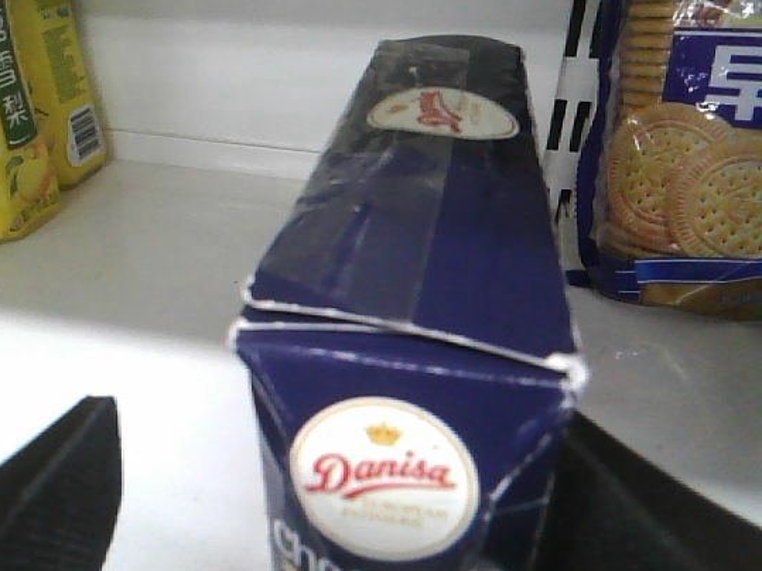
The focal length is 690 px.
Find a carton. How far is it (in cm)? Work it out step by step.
Position in the image: (402, 334)
Edges: (248, 367), (569, 316)
Size in pixels = sqrt((569 - 248)^2 + (367 - 316)^2) = 325 px
True size: about 4.0 cm
Distance = focal length * true size / size in pixels = 690 * 4.0 / 325 = 8.5 cm
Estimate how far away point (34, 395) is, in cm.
25.4
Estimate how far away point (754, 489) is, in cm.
21.1
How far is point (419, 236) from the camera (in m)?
0.10
